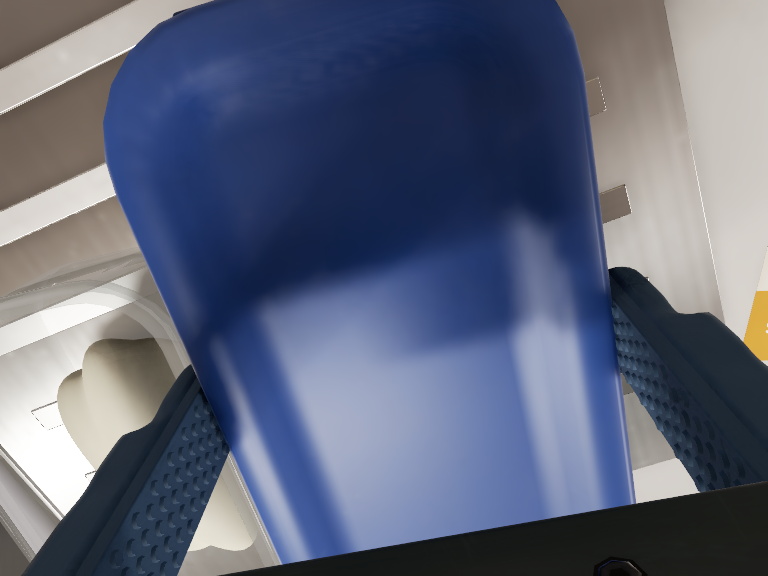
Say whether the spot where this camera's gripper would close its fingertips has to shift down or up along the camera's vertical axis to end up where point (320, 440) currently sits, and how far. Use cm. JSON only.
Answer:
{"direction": "down", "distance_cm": 2.3}

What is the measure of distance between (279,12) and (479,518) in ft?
0.43

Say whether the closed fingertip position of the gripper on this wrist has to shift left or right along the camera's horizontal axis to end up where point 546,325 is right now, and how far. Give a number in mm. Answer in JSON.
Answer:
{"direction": "right", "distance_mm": 31}

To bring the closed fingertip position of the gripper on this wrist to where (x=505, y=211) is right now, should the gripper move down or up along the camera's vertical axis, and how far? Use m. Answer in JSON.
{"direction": "up", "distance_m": 0.032}

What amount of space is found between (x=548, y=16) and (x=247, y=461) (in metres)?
0.12

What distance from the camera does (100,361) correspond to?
0.20 metres

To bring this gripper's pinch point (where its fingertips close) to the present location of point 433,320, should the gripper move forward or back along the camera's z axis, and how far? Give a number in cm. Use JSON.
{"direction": "back", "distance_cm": 1.9}

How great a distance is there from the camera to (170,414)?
131mm

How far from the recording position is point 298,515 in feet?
0.50

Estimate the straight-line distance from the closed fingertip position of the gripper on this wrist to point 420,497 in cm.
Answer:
4.0

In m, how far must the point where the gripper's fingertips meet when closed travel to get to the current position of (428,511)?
0.04

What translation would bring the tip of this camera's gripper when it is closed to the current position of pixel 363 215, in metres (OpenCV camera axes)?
(-0.010, -0.032, -0.028)

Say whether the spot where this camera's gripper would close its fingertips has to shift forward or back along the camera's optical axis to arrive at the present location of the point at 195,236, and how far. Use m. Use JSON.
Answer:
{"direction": "back", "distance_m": 0.028}

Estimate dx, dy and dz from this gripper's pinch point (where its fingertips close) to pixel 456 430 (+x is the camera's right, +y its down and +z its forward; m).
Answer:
(0.012, 0.020, -0.007)

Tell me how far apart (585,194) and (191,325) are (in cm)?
9.0

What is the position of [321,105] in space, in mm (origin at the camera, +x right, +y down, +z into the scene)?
(-12, -36, 115)

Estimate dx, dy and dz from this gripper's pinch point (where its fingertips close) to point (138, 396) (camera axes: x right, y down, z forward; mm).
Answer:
(-93, 22, 51)

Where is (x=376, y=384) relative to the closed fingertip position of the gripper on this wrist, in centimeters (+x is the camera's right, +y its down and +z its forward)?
(-0.8, 0.7, -1.2)

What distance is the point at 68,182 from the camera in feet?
0.69

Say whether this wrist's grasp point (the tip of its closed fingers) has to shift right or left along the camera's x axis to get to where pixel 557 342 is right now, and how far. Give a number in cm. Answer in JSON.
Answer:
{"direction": "right", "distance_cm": 3.3}
